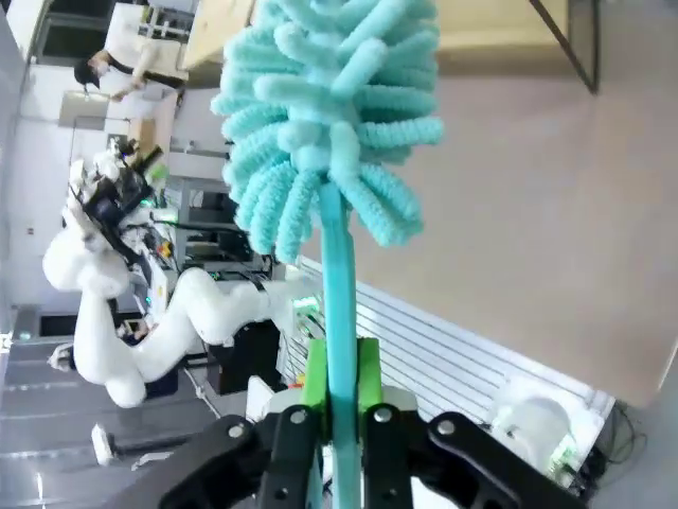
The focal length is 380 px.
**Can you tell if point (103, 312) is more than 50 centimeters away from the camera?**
Yes.

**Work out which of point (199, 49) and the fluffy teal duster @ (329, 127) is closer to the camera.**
Should be the fluffy teal duster @ (329, 127).

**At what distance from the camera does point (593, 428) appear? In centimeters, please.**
About 54.8 centimeters.

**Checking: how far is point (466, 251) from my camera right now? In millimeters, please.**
Point (466, 251) sits about 640 millimeters away.

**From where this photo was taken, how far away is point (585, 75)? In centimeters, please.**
It's about 40.4 centimeters away.

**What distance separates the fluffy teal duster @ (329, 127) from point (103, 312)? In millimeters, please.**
approx 887 millimeters

